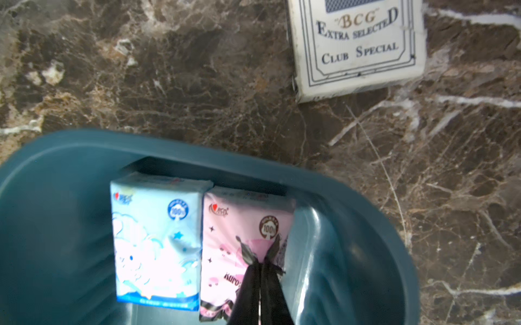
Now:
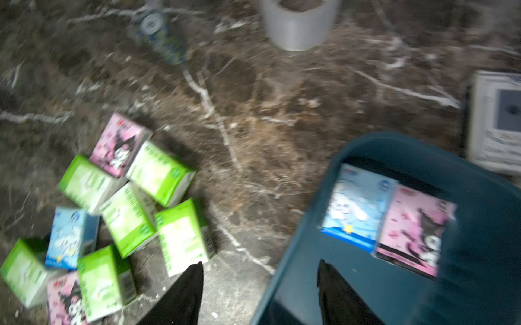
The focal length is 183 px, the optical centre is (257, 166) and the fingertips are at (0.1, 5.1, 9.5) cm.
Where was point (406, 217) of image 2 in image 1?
[226, 252]
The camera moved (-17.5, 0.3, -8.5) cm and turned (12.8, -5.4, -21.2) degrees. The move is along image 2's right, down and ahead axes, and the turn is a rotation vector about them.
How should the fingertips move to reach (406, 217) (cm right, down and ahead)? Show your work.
Match in image 1: (226, 252)
Lens distortion: small
Corrected for the turn = (226, 252) rotated by (-12.8, 5.4, 21.2) degrees = (200, 288)
Shift in x = 200 - 406 = -206 px
Pixels from centre = 200 - 257 = -57 px
Depth = (focal length × move right - pixels from centre × move ahead) / shift = (183 × (-17.5) - (-57) × (-8.5)) / (-206) = (-3202.5 - 484.5) / (-206) = -3687 / (-206) = 17.9 cm
Right of the camera ≈ 14.5 cm
Down from the camera ≈ 4.6 cm
From the fingertips = (right, down, depth) - fingertips = (14.5, 4.6, 17.9) - (0.1, 5.1, 9.5) = (14.4, -0.5, 8.4) cm
Is that point where the fingertips would close? no
